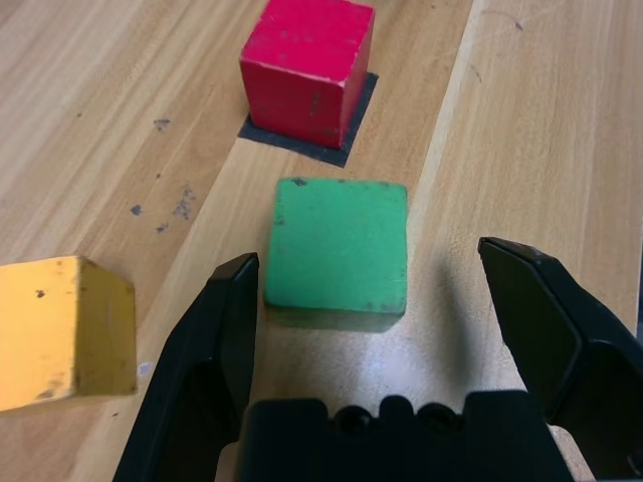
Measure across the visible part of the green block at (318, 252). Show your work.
True span ≈ 4.1 cm
Edge pixels: (266, 249), (407, 259)
Span in the image = √((407 − 266)² + (259 − 249)²) = 141 px
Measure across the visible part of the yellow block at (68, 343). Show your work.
True span ≈ 3.9 cm
Edge pixels: (68, 256), (68, 397)
Span in the image = 397 − 256 = 141 px
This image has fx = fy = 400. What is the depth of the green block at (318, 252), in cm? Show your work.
Distance from the camera = focal length × true span ÷ span in the image = 400 × 4.1 ÷ 141 = 11.6 cm
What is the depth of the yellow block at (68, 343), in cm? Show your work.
Distance from the camera = focal length × true span ÷ span in the image = 400 × 3.9 ÷ 141 = 11.1 cm
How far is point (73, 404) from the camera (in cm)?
12.1
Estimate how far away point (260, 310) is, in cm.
14.8
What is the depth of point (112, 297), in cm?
13.1
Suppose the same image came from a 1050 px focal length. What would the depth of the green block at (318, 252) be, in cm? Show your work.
Distance from the camera = focal length × true span ÷ span in the image = 1050 × 4.1 ÷ 141 = 30.5 cm
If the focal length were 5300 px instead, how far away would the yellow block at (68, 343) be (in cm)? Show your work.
Distance from the camera = focal length × true span ÷ span in the image = 5300 × 3.9 ÷ 141 = 146.6 cm
